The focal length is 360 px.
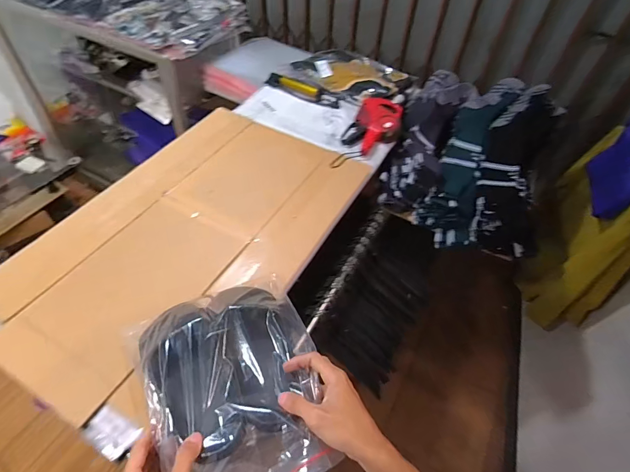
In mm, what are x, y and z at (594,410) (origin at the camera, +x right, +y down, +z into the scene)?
(875, 546, 1130)

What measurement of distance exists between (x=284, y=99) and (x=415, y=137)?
41.8 centimetres

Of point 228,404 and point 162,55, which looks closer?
point 228,404

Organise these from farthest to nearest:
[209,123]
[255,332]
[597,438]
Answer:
1. [597,438]
2. [209,123]
3. [255,332]

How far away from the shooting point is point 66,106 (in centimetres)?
186.2

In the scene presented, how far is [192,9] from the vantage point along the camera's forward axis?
1.24 metres

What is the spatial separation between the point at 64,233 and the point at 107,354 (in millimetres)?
312

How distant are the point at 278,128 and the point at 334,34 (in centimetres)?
133.6

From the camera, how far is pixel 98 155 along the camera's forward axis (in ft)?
6.70

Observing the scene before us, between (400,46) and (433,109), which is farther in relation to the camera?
(400,46)

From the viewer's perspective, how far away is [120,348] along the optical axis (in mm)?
622

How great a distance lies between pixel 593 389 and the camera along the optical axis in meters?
1.14

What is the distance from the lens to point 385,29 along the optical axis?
6.256ft

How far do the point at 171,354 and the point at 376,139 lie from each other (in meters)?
0.75

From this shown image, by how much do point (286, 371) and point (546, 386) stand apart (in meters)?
1.25

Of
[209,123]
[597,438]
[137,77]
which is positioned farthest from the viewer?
[137,77]

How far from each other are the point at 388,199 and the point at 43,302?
2.637 ft

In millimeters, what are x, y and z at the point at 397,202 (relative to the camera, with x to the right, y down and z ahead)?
(227, -94, 1004)

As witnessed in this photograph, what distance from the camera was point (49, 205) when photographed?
1805 mm

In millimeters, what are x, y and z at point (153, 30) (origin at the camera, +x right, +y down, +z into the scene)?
(-503, -643, 1143)

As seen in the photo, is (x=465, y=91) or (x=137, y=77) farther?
(x=137, y=77)

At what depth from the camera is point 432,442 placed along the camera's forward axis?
4.569 feet

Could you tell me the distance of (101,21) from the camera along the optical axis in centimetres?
120.9
